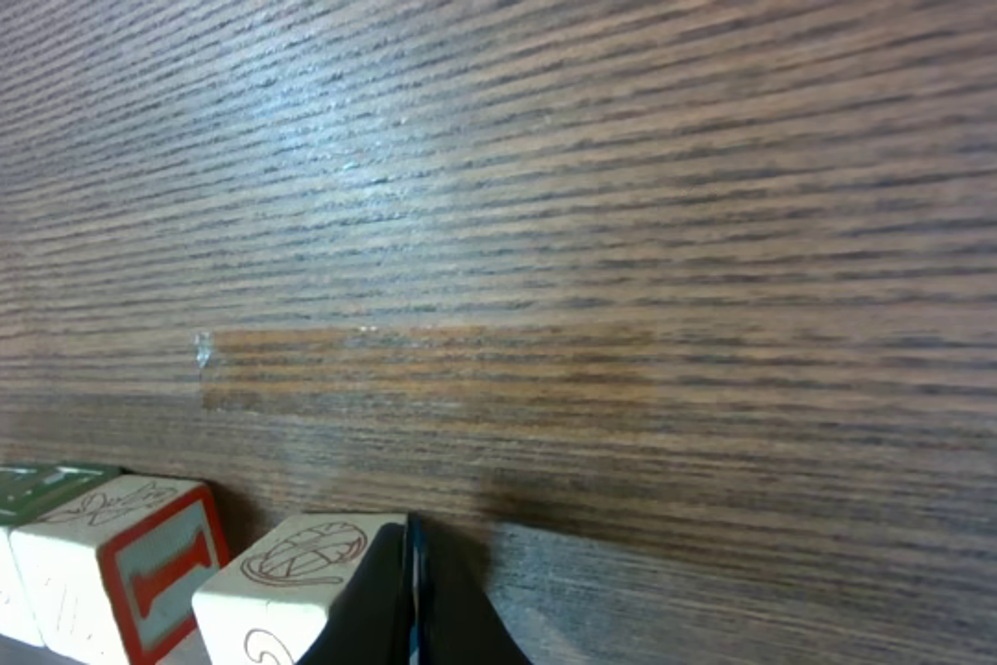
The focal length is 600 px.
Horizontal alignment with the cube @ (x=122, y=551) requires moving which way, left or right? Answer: left
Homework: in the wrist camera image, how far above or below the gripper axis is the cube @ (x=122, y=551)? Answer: 0.016m down
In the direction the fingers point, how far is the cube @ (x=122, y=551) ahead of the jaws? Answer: 0.015m
